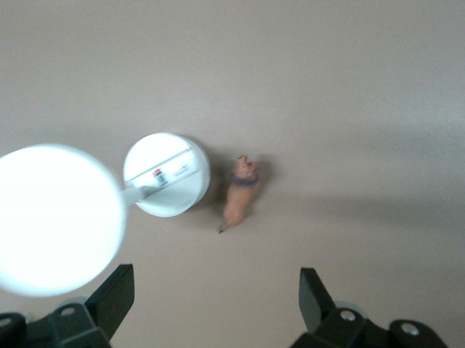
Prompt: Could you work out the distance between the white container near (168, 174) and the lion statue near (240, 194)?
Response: Just about 5 in.

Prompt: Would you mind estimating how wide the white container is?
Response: 5 in

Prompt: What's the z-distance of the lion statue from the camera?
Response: Approximately 14 in.

